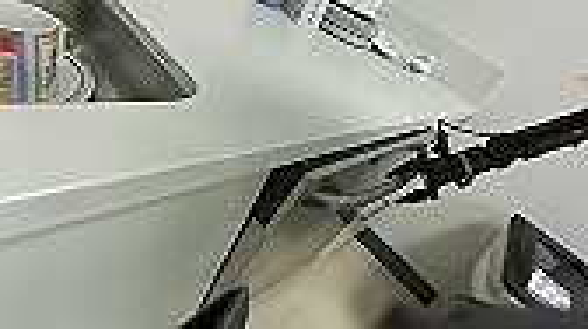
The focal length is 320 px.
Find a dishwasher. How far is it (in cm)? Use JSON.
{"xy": [285, 211], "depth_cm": 57.7}
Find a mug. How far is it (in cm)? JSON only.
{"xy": [26, 78], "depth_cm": 40.5}
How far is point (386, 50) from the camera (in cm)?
115.2
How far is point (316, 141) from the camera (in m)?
0.454
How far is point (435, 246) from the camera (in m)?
1.492
